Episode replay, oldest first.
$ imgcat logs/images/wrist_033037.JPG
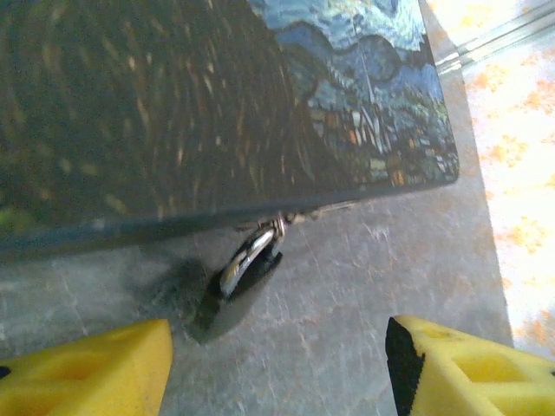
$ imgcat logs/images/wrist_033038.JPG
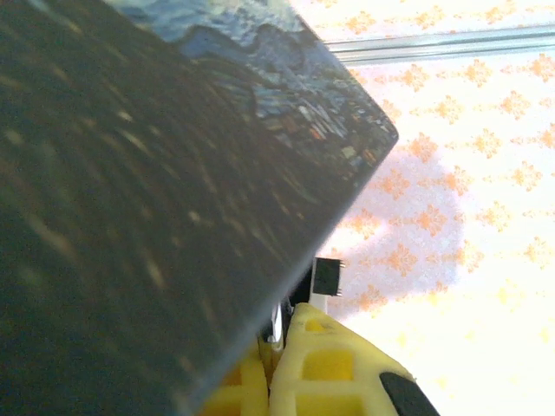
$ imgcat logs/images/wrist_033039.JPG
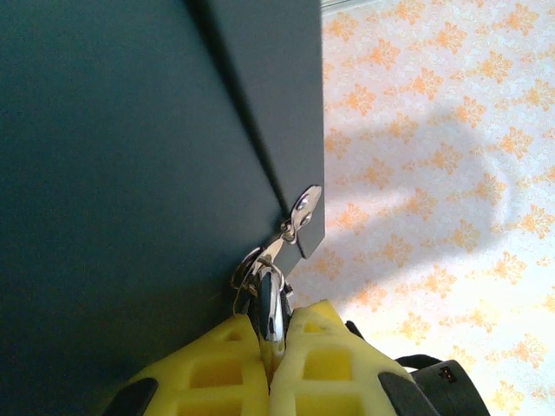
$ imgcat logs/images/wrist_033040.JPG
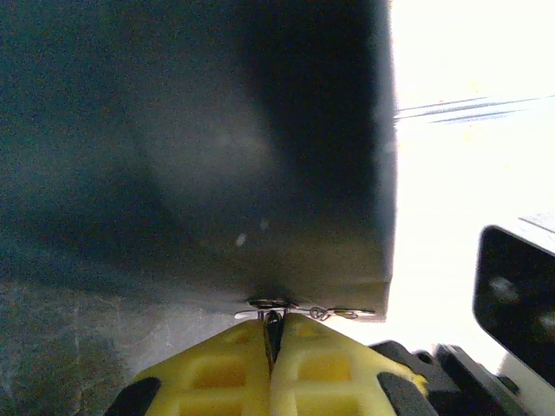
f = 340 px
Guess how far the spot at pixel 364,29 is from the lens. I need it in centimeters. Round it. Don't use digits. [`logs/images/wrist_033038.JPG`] sixty-three centimetres
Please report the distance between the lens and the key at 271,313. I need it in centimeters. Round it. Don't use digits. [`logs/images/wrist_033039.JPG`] seven centimetres
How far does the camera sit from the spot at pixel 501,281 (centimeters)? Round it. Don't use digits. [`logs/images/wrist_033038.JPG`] sixty-one centimetres
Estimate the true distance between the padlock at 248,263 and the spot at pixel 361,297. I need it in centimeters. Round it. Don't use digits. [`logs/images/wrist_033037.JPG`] thirteen centimetres
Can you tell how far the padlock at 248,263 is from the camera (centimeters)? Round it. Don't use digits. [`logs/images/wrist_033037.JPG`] ten centimetres
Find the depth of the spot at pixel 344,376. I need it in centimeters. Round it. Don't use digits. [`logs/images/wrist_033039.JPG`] seven centimetres
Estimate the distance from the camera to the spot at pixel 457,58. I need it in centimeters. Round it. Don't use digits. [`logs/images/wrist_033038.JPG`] sixty-seven centimetres
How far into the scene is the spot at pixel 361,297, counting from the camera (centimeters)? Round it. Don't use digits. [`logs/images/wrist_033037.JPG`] twenty centimetres
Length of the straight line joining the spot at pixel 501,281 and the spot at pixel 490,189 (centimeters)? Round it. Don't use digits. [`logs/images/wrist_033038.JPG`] seventeen centimetres
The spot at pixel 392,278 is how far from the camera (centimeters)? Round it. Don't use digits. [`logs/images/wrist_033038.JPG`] sixty-two centimetres
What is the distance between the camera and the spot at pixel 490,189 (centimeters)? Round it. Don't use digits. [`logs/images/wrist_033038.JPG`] sixty-four centimetres
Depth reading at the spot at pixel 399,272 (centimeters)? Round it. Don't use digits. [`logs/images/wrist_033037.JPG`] twenty-five centimetres
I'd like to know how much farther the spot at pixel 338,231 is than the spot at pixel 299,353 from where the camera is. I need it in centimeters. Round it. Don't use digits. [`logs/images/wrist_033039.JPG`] fifty-five centimetres
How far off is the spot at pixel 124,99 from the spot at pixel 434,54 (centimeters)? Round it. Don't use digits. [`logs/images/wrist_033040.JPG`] sixty-six centimetres
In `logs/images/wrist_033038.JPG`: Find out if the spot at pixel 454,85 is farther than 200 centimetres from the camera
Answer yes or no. no
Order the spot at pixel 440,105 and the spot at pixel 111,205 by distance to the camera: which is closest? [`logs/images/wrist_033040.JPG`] the spot at pixel 111,205
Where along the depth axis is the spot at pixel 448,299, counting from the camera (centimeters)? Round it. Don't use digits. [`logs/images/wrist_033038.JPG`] sixty-one centimetres
